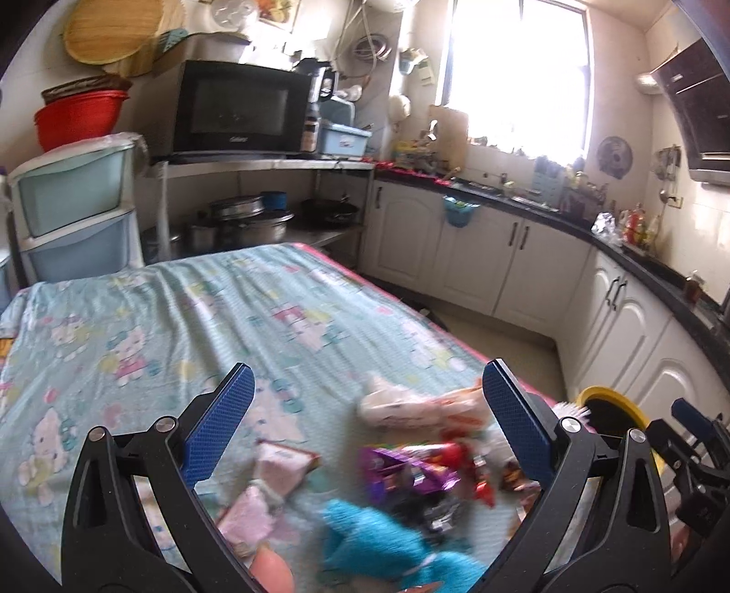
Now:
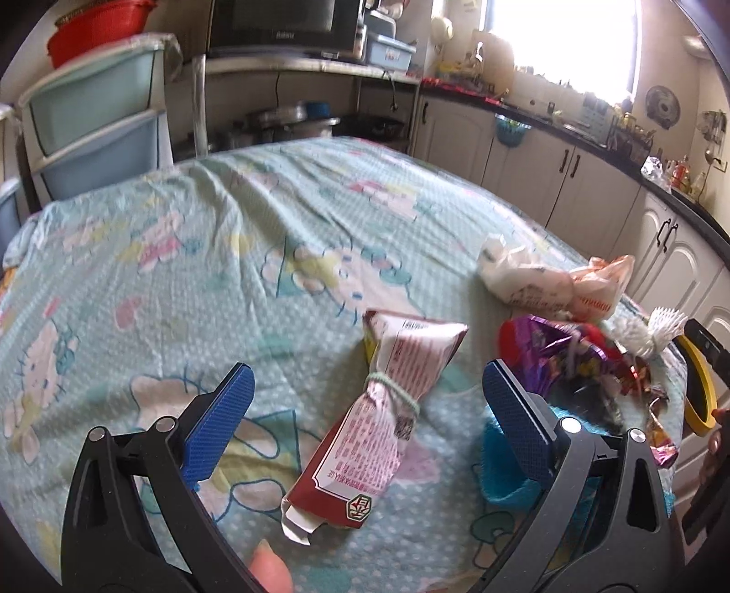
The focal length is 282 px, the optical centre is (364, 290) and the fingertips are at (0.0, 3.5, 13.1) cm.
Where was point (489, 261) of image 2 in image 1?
[365, 394]
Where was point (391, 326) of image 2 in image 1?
[267, 453]
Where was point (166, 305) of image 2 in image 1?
[138, 415]
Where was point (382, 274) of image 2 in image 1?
[282, 404]
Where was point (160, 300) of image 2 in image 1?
[134, 411]
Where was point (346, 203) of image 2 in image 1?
[269, 333]
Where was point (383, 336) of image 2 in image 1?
[260, 459]
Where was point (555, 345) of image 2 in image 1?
[390, 468]
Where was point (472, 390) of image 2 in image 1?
[330, 492]
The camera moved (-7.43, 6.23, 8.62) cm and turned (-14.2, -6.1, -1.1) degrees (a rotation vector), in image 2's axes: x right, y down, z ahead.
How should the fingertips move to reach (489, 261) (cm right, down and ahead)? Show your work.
Same point in image 1: (365, 394)
Lens distortion: too large to triangulate
Estimated depth ≈ 21.8 cm
Right of the camera ≈ 10.4 cm
Down from the camera ≈ -2.4 cm
Offset = (right, down, depth) - fingertips = (10.4, -2.4, 21.8) - (0.0, 3.5, 13.1) = (10.4, -5.9, 8.7) cm
Between the fingers? no
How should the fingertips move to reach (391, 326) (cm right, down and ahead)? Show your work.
Same point in image 1: (267, 453)
Lens distortion: too large to triangulate
Estimated depth ≈ 14.3 cm
Right of the camera = (x - centre x) × depth / focal length = (391 - 364) × 14.3 / 282 = 1.4 cm
Down from the camera = (y - centre y) × depth / focal length = (326 - 290) × 14.3 / 282 = 1.8 cm
Offset = (right, down, depth) - fingertips = (1.4, 1.8, 14.3) - (0.0, 3.5, 13.1) = (1.4, -1.7, 1.2) cm
Between the fingers? no
